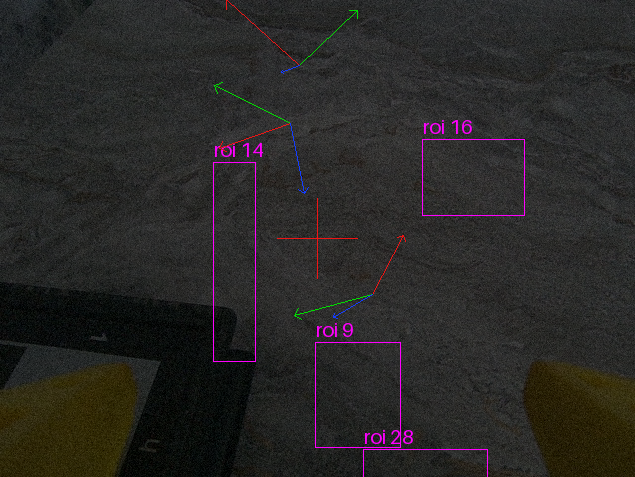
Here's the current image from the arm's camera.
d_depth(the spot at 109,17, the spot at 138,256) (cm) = 14.1
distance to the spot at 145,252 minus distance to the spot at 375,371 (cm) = 3.5
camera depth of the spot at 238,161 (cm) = 21.8
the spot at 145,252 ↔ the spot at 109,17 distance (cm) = 25.6
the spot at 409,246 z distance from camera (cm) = 18.2
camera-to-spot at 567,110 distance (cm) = 23.8
